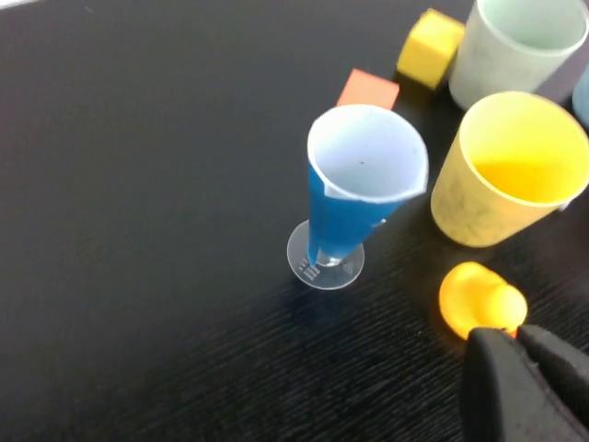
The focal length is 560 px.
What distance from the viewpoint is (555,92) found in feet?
1.546

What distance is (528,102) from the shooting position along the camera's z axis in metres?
0.342

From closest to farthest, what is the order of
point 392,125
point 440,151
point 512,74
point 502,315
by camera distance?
point 392,125, point 502,315, point 512,74, point 440,151

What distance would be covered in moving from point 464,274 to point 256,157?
168mm

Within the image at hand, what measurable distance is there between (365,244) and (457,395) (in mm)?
112

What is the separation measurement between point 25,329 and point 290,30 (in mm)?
312

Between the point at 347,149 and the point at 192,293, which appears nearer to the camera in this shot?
the point at 347,149

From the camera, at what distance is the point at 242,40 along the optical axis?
471 mm

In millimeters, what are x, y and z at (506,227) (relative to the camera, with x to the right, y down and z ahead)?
(129, 1, 347)

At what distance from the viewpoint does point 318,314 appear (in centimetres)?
35.8

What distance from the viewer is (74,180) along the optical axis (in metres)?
0.389

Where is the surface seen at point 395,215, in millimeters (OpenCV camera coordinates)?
(70, -8, 399)

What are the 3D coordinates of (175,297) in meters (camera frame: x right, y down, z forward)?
(-0.077, 0.045, 0.355)

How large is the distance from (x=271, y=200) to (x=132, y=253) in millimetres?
101

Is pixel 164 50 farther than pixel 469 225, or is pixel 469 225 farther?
pixel 164 50

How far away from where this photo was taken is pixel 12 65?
1.424 ft

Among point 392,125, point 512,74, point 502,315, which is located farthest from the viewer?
point 512,74

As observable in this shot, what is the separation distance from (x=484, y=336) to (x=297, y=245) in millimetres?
274

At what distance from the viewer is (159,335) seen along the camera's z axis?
1.123 ft

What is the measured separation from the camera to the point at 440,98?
0.457 m

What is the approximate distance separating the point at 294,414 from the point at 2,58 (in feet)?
1.141

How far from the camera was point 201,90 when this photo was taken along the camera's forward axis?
43.9 centimetres

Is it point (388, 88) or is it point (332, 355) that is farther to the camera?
point (388, 88)
